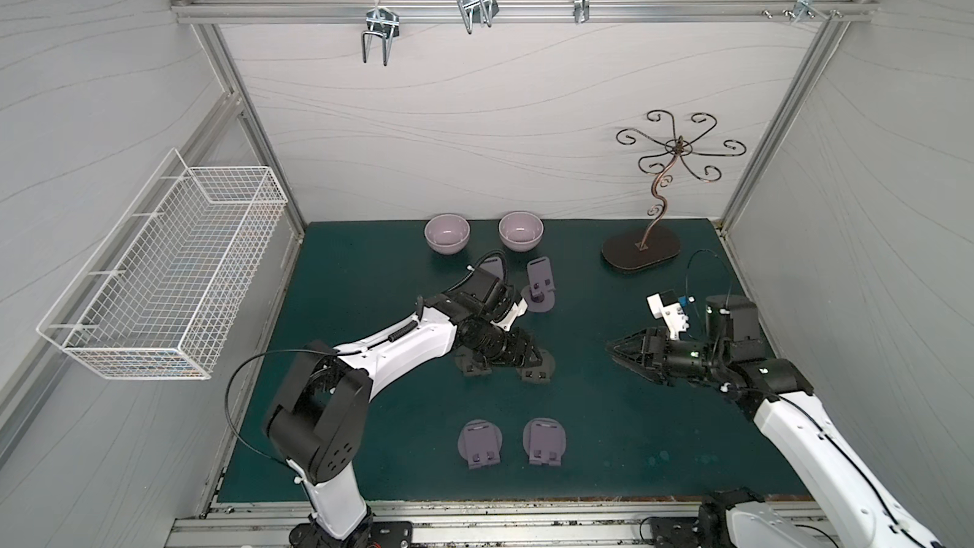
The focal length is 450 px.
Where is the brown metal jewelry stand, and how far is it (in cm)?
(640, 249), 117.2 cm
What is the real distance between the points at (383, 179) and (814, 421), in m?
1.002
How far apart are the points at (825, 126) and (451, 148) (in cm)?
80.5
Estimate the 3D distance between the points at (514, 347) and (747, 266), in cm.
79.1
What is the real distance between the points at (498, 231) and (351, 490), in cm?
70.6
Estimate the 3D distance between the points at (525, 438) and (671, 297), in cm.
38.6
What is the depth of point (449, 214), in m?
1.184
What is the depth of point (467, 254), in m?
1.202
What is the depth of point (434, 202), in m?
1.224
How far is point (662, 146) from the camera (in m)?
0.959
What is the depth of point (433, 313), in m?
0.649
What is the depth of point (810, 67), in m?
0.913
